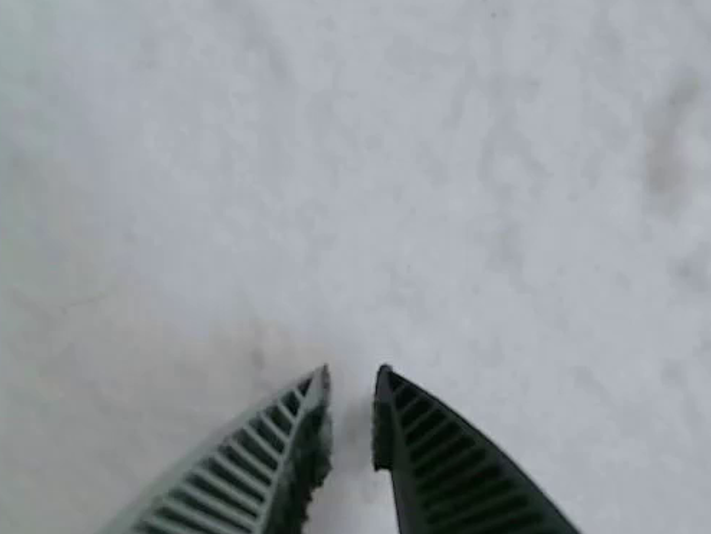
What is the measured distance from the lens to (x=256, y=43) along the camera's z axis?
162 mm

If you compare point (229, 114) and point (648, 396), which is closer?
point (648, 396)

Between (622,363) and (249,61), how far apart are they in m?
0.112

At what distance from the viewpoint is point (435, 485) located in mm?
97

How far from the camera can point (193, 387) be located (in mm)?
149

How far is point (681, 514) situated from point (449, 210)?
0.080 metres

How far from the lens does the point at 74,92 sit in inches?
6.52

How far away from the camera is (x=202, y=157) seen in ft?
0.520

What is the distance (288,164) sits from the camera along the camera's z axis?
6.12 inches

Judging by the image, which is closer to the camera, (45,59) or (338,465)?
(338,465)

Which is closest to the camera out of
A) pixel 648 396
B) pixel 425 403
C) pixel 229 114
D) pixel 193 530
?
pixel 193 530

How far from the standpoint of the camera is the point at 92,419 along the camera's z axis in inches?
5.94

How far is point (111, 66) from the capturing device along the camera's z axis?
165 mm

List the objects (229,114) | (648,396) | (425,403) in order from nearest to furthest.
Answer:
(425,403) → (648,396) → (229,114)

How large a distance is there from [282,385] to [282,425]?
37mm

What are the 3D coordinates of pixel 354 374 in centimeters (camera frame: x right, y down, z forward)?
(0.0, 2.4, 14.5)

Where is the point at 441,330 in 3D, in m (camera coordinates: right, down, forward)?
(0.019, 0.014, 0.144)

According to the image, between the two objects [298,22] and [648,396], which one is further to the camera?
[298,22]

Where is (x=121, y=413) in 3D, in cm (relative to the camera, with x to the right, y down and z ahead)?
(-5.4, 3.4, 15.0)

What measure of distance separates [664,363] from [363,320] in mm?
65

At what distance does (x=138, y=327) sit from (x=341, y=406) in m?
0.051

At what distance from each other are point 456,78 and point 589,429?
0.085 meters

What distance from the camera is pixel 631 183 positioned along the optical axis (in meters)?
0.145
